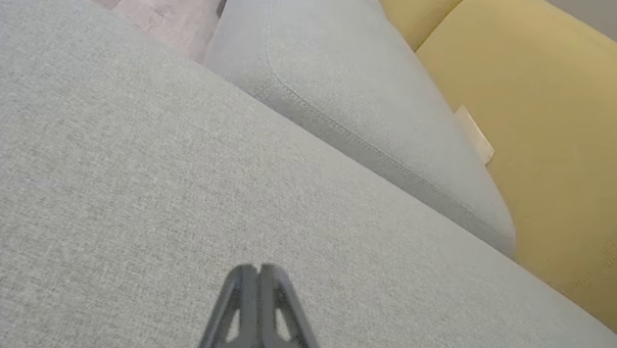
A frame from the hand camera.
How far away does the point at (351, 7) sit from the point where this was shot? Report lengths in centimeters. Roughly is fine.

~126 centimeters.

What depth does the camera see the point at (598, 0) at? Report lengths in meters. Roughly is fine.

~1.63 meters.

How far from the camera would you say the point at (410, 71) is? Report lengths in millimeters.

~1134 millimeters.

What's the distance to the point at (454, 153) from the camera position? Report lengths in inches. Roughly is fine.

~34 inches.

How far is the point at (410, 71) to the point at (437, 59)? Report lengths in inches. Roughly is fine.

~19 inches.

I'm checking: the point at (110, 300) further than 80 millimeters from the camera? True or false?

True.

